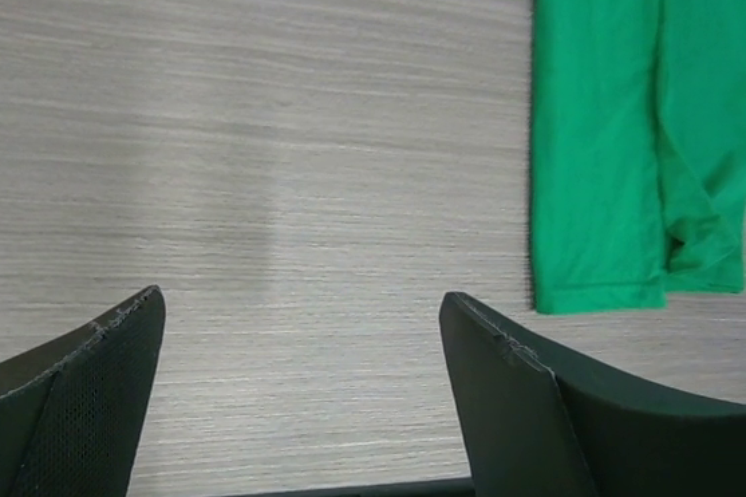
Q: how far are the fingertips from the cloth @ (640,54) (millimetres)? 378 mm
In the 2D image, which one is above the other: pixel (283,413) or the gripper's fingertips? the gripper's fingertips
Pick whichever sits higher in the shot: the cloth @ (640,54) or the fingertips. the cloth @ (640,54)
